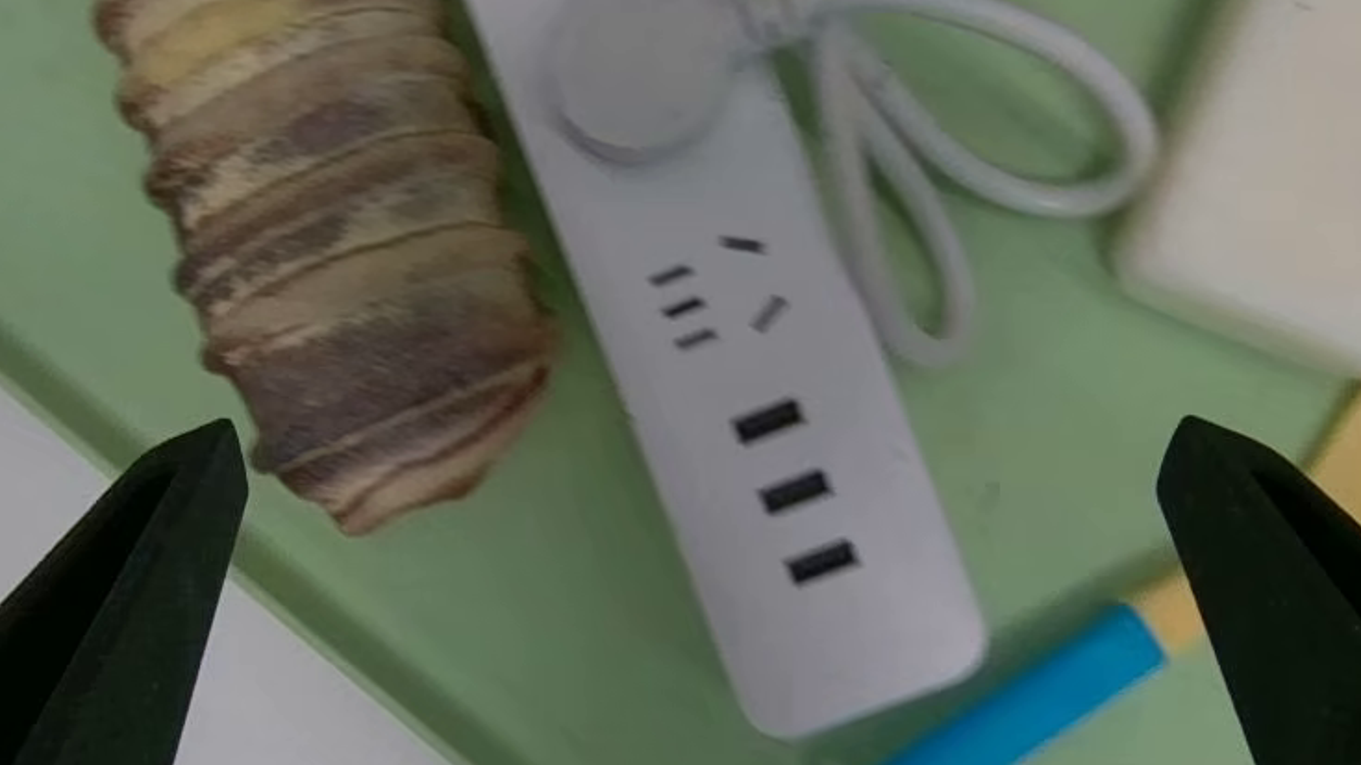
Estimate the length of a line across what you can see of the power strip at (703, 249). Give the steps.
Actual span ≈ 4.7 cm
Opposite edges: (582, 297), (821, 203)
Apparent span = sqrt((821 - 582)^2 + (297 - 203)^2) = 257 px
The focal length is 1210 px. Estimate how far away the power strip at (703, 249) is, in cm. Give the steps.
Depth = focal length * actual span / apparent span = 1210 * 4.7 / 257 = 22.1 cm
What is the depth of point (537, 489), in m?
0.260
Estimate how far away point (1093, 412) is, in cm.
24.8
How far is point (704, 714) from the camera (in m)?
0.260
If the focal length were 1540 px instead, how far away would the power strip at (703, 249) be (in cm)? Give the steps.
Depth = focal length * actual span / apparent span = 1540 * 4.7 / 257 = 28.2 cm
